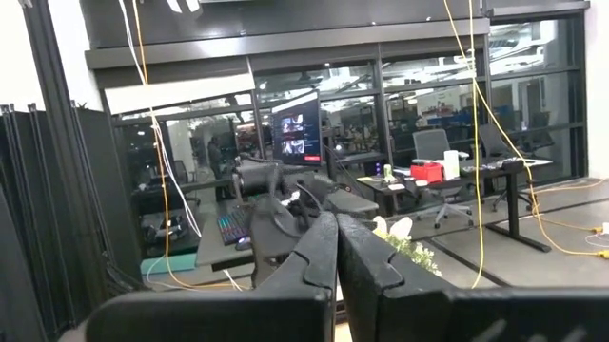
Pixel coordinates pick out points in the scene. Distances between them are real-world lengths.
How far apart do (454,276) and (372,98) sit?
2.190 meters

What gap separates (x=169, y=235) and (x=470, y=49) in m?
4.335

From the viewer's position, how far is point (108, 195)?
8.853 ft

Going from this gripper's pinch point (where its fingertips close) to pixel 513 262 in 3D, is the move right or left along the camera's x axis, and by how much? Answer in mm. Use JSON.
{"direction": "right", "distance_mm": 1737}

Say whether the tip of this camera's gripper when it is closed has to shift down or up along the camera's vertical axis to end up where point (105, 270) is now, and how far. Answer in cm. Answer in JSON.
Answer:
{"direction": "down", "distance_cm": 20.0}

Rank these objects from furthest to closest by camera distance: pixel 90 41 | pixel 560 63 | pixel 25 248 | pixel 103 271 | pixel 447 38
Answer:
1. pixel 560 63
2. pixel 447 38
3. pixel 90 41
4. pixel 25 248
5. pixel 103 271

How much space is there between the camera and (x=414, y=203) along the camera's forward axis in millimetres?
4056

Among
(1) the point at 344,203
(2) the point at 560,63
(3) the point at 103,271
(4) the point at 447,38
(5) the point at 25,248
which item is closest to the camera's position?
(3) the point at 103,271

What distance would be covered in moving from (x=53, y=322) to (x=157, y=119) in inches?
81.67

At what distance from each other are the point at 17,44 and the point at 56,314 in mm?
2102

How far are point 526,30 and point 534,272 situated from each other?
375.5 cm

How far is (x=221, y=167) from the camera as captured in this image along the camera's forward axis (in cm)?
356.8

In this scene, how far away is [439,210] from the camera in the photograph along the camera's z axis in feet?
13.205

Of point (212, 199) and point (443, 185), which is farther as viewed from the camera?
point (212, 199)

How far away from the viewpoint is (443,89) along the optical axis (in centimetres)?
396.9

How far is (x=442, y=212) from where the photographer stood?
12.520 feet

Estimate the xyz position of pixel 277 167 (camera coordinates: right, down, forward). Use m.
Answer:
(-0.053, -0.006, 0.492)

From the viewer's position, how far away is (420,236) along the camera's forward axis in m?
3.498

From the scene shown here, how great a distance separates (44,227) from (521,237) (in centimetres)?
408.5

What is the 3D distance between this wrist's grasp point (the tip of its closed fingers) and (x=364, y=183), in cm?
284.6

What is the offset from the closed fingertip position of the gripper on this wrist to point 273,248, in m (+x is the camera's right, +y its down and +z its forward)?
(-0.058, 0.082, 0.290)

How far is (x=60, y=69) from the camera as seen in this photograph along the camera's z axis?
621 millimetres

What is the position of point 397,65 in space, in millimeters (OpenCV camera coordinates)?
(1078, -1324, 3817)

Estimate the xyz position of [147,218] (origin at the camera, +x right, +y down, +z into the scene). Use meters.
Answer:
(-1.862, 0.533, 3.481)

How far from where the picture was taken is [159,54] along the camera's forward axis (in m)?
3.284

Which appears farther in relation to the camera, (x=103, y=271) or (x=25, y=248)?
(x=25, y=248)

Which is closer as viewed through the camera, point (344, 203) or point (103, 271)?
point (103, 271)
